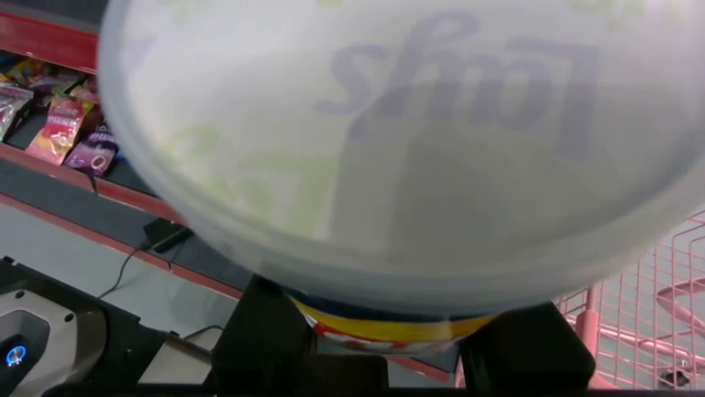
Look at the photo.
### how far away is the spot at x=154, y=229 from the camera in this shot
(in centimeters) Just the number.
112.8

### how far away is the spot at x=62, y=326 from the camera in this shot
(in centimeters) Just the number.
32.2

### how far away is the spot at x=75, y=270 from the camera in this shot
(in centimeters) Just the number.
121.9

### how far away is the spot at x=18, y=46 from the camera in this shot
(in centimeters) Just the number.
38.6

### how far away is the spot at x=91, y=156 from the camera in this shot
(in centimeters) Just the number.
79.8

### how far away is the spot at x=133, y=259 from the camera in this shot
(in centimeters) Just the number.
120.3

